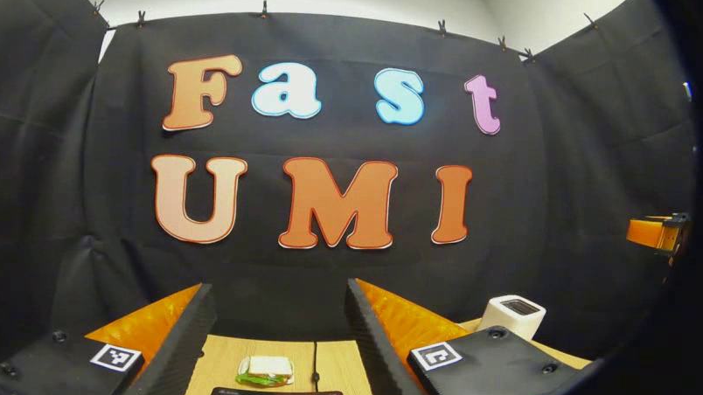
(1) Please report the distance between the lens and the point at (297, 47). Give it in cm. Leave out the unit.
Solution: 80.7
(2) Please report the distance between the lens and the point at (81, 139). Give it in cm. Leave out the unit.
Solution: 59.3
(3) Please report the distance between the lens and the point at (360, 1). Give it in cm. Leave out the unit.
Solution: 105.2
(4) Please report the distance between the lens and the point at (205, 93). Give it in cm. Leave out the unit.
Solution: 72.9
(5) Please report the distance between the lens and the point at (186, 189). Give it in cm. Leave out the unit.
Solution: 70.7
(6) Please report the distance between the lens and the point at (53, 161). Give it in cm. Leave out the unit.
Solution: 47.4
